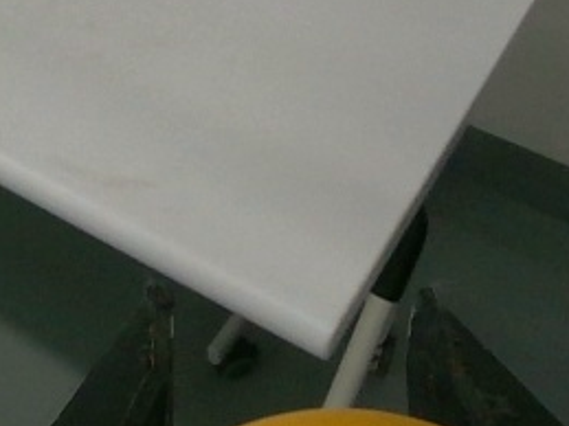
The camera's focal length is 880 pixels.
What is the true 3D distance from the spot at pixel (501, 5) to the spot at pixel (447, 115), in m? About 0.133 m apart.
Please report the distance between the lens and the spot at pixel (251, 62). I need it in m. The camera is 0.568 m from the spot at pixel (251, 62).
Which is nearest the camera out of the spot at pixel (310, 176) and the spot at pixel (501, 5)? The spot at pixel (310, 176), it seems.
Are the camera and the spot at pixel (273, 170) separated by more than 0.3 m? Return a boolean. true
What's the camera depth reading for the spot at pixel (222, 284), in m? Looks like 0.455 m.
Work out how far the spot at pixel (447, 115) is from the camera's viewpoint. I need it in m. I'd say 0.551 m.
